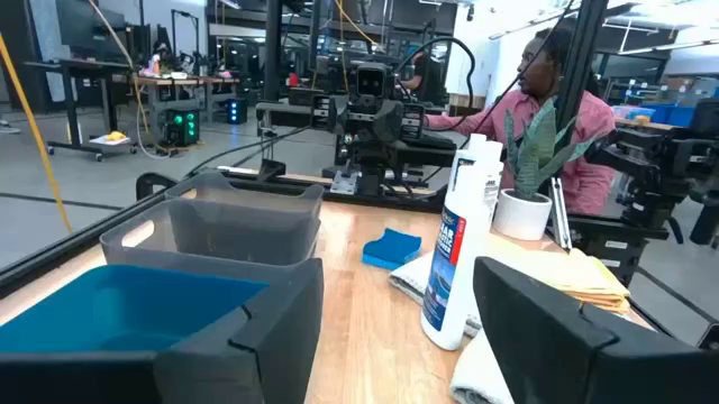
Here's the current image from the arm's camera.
the blue label at (447, 247) left/right from fingers (cm) = 7 right
range to the blue sponge from gripper tips (cm) = 43
